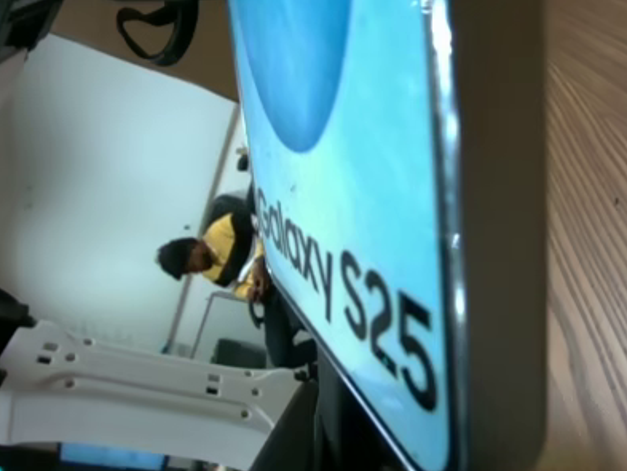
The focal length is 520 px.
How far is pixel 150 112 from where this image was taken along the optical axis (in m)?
2.33

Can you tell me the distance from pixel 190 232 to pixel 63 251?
2.202 ft

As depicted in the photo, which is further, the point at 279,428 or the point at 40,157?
the point at 40,157

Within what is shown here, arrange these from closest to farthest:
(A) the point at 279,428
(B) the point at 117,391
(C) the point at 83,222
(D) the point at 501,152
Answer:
(D) the point at 501,152
(A) the point at 279,428
(B) the point at 117,391
(C) the point at 83,222

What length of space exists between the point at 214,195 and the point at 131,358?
2.29m

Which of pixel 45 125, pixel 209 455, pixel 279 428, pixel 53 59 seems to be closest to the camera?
pixel 279 428

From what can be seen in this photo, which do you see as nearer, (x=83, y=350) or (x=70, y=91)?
(x=83, y=350)

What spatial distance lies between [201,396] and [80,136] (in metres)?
2.33

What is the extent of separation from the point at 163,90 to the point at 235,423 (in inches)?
84.72

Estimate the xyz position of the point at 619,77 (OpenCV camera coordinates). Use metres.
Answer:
(0.230, -0.119, 0.367)

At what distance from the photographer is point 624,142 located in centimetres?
34.9

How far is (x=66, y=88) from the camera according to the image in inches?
89.20

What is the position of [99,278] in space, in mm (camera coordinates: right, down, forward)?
(-1149, 230, 2895)

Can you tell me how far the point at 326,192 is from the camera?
6.0cm

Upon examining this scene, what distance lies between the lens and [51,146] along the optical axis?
2424mm

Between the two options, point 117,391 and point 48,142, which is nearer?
point 117,391

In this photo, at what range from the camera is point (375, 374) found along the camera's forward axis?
5.8cm

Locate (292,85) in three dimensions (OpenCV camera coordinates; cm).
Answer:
(-0.2, -1.8, 6.2)

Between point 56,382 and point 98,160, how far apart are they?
234.9 centimetres

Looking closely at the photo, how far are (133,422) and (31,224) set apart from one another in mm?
2675

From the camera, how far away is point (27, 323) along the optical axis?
13.61 inches

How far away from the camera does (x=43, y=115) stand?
2.34 metres

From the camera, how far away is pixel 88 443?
339mm
